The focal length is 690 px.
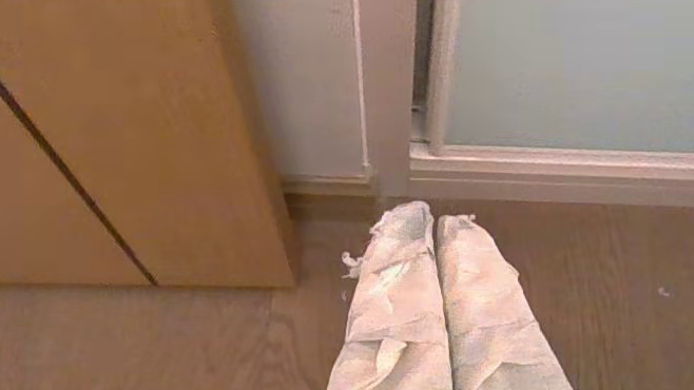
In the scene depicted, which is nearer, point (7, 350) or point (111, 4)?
point (111, 4)

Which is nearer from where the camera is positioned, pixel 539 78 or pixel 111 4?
pixel 111 4

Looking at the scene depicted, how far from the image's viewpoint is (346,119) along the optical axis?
0.67 meters

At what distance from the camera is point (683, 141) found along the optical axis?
71.4 cm

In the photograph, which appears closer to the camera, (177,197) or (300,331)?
(177,197)

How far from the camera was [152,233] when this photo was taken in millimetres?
622

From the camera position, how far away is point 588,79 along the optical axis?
25.12 inches

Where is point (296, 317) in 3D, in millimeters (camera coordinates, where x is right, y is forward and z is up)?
(-55, 744, -136)

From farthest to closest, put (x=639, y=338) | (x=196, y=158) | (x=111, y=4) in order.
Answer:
(x=639, y=338) > (x=196, y=158) > (x=111, y=4)

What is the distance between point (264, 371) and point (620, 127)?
448mm

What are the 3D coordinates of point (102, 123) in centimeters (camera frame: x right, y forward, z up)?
(-16.6, 47.5, 4.7)

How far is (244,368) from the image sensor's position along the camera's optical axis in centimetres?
71.8

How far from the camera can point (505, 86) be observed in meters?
0.65

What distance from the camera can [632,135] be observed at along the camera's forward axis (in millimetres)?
713

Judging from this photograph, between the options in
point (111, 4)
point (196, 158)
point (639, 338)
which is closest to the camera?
point (111, 4)

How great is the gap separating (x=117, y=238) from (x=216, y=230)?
0.325 ft

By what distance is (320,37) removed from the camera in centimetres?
57.2

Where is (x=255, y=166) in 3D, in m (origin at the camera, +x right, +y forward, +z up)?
(-0.068, 0.519, 0.021)

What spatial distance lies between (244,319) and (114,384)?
0.15 meters

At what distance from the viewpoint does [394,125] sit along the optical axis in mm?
692

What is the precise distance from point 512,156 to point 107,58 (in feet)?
1.55

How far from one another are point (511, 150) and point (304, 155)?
0.746ft

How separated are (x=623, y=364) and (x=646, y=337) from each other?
4.1cm
